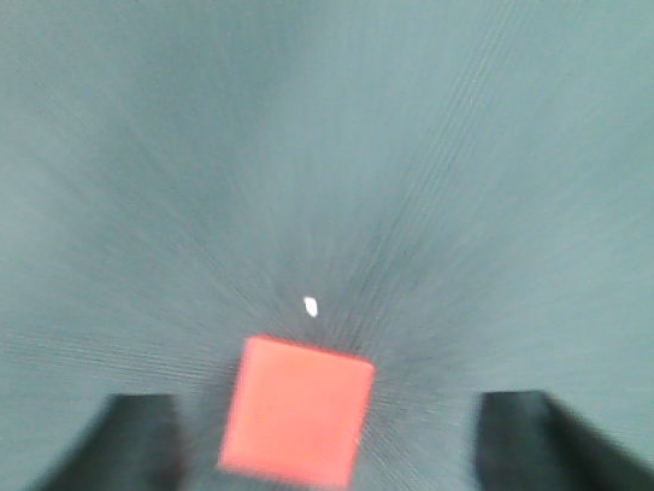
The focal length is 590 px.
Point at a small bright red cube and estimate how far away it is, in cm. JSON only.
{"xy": [296, 413], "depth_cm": 17.7}
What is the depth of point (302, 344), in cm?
21.2
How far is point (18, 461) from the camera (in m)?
0.203
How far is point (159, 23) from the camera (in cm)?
22.4
